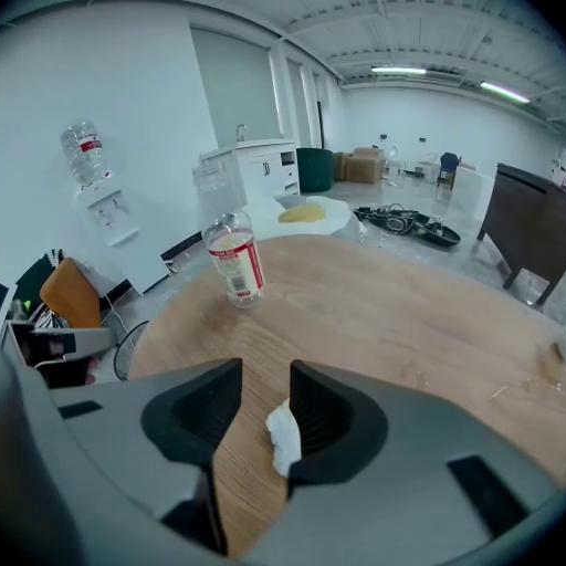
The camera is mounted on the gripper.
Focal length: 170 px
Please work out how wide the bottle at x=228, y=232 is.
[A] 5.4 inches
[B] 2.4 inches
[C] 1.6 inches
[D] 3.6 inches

[B] 2.4 inches

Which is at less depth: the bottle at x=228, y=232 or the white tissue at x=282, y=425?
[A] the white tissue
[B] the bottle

[A] the white tissue

